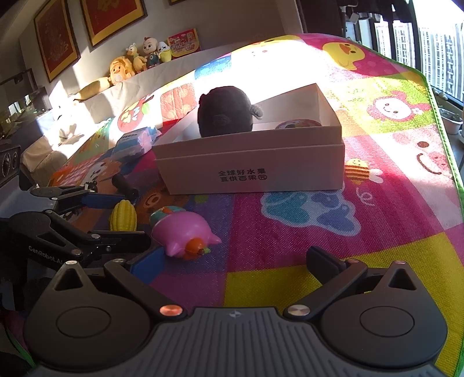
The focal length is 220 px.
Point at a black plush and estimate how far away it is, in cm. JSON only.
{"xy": [226, 110], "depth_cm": 23.7}
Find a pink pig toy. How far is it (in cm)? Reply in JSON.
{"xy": [186, 235], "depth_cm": 14.1}
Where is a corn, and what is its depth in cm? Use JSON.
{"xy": [123, 220], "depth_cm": 20.1}
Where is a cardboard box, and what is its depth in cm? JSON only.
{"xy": [268, 159], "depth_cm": 19.8}
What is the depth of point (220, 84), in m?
0.451
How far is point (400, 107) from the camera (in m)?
0.286
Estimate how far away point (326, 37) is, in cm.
44.3
